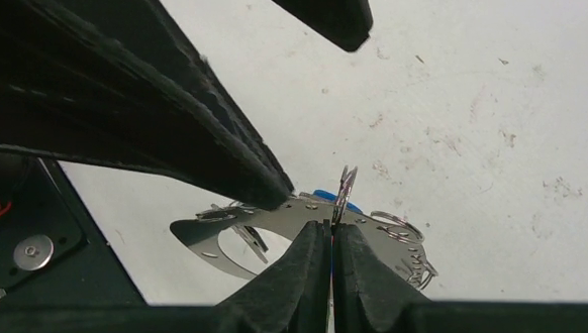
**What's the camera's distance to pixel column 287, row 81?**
446mm

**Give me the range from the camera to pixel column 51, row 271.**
366mm

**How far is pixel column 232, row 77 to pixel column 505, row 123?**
277mm

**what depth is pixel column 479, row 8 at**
487mm

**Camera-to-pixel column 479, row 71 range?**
448mm

